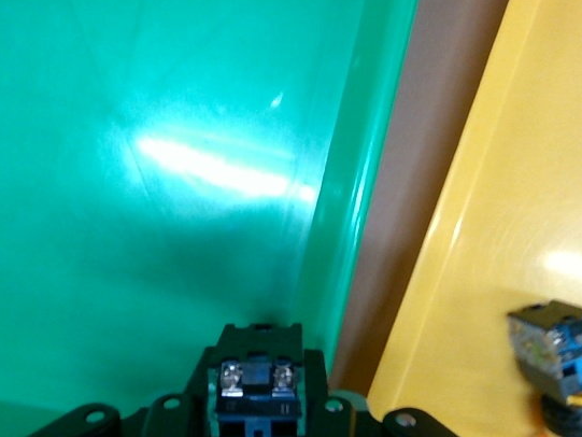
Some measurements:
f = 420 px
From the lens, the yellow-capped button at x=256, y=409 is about 0.123 meters away.
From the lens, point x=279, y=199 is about 0.212 meters away.
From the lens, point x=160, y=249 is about 0.207 meters away.
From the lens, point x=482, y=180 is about 0.221 meters away.
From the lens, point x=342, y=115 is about 0.211 meters away.
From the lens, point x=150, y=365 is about 0.208 meters away.
